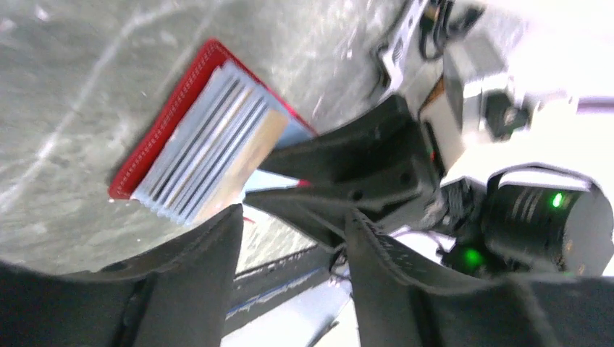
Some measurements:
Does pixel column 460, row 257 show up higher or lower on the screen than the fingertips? lower
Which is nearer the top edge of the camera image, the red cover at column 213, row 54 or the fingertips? the red cover at column 213, row 54
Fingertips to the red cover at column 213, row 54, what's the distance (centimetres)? 9.4 cm
